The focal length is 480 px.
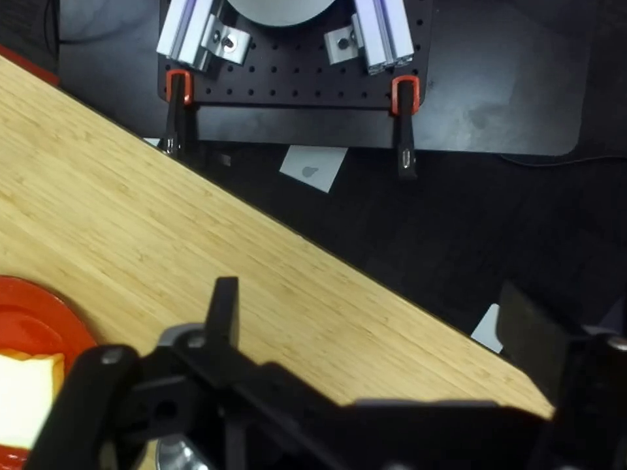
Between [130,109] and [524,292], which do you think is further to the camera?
[130,109]

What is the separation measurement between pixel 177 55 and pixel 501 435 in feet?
1.684

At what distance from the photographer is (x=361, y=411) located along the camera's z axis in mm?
83

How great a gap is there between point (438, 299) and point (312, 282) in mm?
948

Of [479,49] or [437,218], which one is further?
[437,218]

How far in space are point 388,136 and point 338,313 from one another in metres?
0.200

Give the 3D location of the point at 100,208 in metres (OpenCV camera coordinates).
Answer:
(-0.220, -0.027, 0.482)

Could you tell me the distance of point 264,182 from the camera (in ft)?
4.472

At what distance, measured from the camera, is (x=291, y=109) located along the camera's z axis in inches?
20.73

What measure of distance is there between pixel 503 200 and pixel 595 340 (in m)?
1.250

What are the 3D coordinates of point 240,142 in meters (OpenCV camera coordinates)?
(-0.083, -0.105, 0.543)

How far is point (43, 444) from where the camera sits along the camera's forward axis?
0.079m

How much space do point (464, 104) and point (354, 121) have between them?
11.4cm

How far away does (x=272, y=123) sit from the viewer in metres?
0.530

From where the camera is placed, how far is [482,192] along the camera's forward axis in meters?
1.297

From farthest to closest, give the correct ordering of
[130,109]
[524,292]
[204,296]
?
[130,109]
[204,296]
[524,292]

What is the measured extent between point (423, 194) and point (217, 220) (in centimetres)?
93.7

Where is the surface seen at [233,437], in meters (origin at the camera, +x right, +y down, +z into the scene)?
(-0.016, 0.041, 0.096)

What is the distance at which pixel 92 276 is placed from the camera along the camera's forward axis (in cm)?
49.0

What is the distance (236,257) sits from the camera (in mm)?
469

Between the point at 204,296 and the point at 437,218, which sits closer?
the point at 204,296

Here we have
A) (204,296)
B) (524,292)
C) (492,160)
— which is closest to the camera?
(524,292)

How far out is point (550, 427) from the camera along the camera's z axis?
3.18 inches
